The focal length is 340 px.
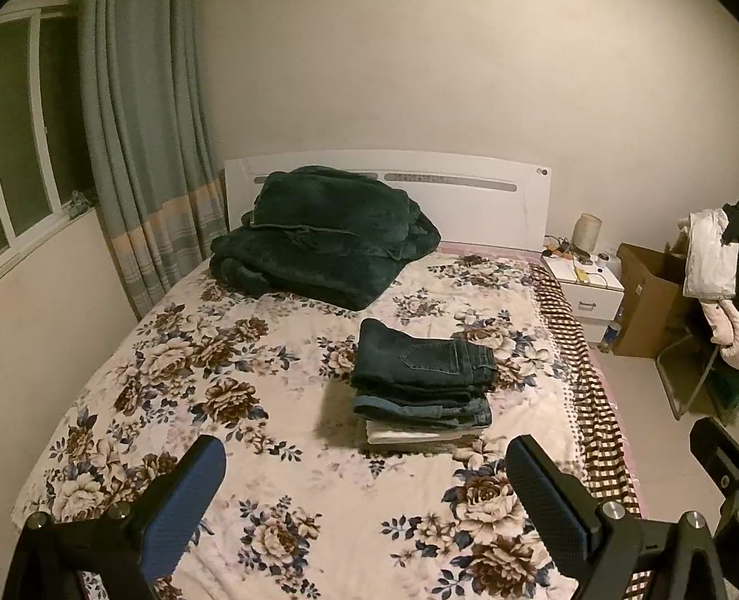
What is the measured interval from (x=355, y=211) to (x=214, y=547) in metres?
1.309

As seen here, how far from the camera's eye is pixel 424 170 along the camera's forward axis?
1687mm

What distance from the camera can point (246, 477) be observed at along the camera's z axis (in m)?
0.680

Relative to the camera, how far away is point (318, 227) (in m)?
1.362

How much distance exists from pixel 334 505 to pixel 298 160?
1685mm

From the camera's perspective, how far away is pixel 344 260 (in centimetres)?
130.0

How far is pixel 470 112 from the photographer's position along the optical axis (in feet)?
5.006

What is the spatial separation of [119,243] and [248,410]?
101.3 cm

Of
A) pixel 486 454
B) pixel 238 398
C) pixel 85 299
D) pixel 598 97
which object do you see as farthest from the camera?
pixel 598 97

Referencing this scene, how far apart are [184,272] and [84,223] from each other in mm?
670

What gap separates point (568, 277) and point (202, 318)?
171.9 cm

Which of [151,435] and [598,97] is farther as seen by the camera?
[598,97]

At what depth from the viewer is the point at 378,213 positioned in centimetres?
147.2

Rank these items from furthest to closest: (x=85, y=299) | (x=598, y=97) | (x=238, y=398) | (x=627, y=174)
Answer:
(x=627, y=174), (x=598, y=97), (x=85, y=299), (x=238, y=398)

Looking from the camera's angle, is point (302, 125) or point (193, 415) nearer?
point (193, 415)

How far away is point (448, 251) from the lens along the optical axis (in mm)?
1662

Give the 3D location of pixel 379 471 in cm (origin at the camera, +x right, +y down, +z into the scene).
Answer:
(2.4, 39.0, 70.7)

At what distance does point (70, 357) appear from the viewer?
972 mm

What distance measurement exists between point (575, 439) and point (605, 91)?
5.860 feet

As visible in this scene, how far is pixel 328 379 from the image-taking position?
3.103 ft

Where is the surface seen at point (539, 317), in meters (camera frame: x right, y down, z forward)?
(0.654, 0.055, 1.198)

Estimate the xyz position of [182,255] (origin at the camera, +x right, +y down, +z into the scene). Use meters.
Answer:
(-1.006, -0.261, 1.631)

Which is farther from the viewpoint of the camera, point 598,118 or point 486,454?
point 598,118
